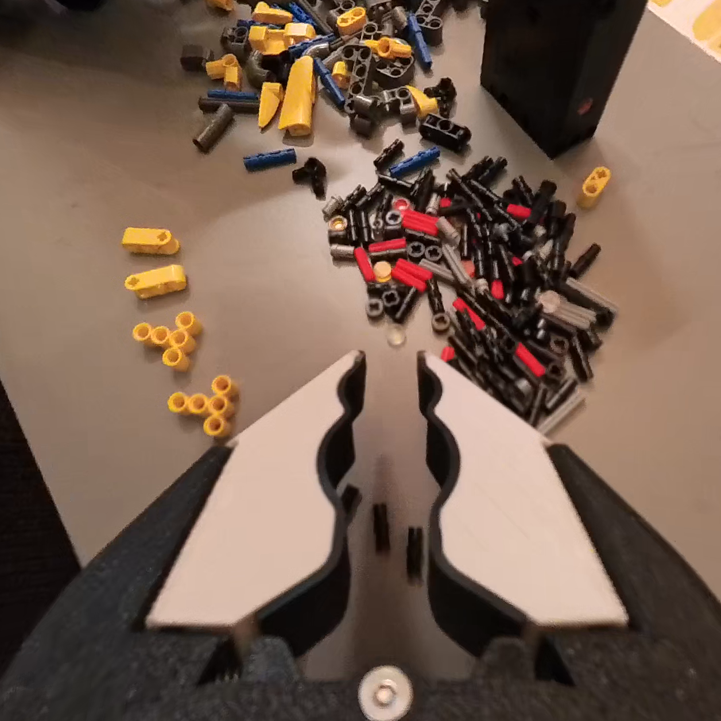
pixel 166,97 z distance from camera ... 0.26 m.
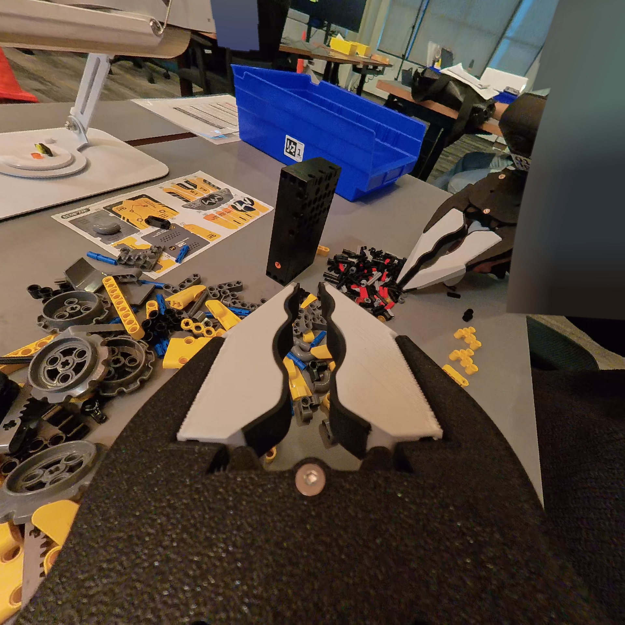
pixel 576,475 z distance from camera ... 0.19 m.
